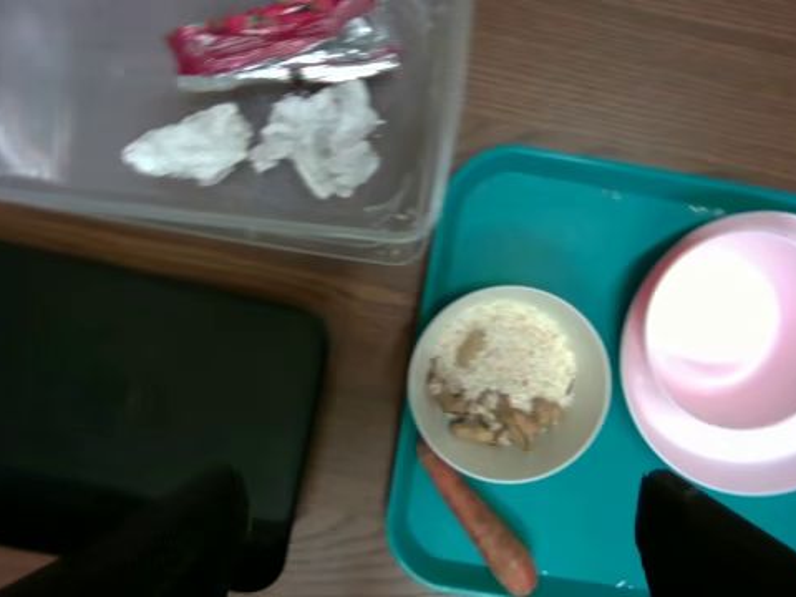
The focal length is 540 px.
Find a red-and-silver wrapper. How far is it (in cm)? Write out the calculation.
Location: (297, 40)
Endpoints: (174, 50), (394, 35)
Span in the image = √((394 − 174)² + (50 − 35)²) = 221 px
True span ≈ 12.5 cm
Distance from the camera = focal length × true span / span in the image = 540 × 12.5 / 221 = 30.5 cm
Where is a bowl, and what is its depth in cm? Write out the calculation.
Location: (499, 465)
Endpoints: (408, 384), (611, 384)
Span in the image = 611 − 408 = 203 px
True span ≈ 12.1 cm
Distance from the camera = focal length × true span / span in the image = 540 × 12.1 / 203 = 32.2 cm
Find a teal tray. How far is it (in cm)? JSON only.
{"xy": [563, 223], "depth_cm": 36.0}
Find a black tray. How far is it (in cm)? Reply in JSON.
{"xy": [108, 380], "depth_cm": 36.2}
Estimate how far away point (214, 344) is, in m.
0.361
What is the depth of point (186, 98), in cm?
34.7
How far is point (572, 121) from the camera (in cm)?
35.7
